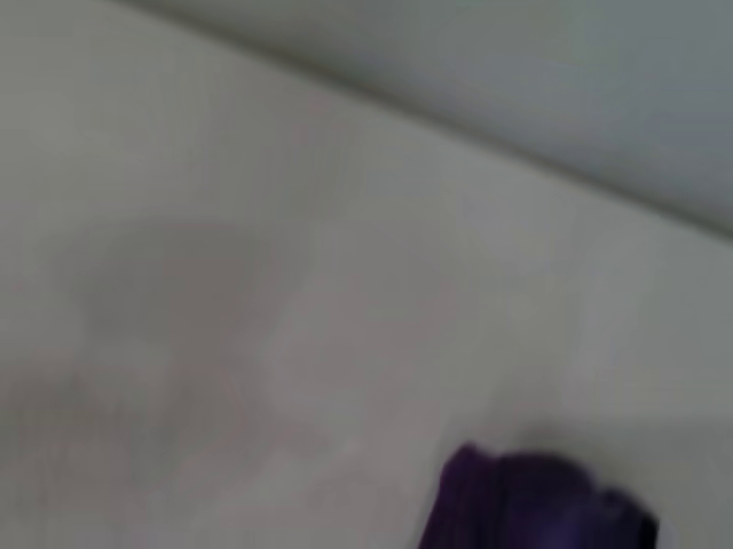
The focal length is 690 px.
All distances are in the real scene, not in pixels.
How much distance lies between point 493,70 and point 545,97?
3.1 centimetres

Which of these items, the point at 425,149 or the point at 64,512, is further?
the point at 425,149

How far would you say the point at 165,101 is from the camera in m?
0.341

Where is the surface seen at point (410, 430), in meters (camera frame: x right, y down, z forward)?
(0.016, 0.067, 0.301)

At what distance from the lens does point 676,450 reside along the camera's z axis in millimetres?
332

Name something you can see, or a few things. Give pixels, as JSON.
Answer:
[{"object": "rag", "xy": [527, 503]}]

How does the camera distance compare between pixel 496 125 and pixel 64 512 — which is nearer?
pixel 64 512

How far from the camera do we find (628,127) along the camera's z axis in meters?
0.355

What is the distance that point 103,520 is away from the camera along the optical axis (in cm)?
26.3

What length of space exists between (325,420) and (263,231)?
93mm

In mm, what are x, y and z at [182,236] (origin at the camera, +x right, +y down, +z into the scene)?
(-87, -18, 317)

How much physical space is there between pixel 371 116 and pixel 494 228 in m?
0.088

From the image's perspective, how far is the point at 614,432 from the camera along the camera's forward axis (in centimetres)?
32.7

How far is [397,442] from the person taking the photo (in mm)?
298

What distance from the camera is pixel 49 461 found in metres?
0.266

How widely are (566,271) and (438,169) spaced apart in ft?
0.271

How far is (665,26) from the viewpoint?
0.956 ft
